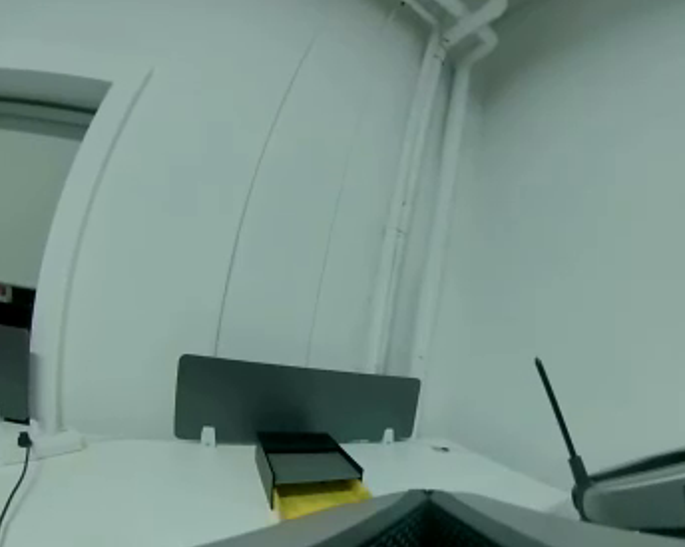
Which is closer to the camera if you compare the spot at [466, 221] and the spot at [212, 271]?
the spot at [212, 271]
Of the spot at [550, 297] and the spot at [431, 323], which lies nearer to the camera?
the spot at [550, 297]
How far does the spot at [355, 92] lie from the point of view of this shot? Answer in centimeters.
around 126.5 cm
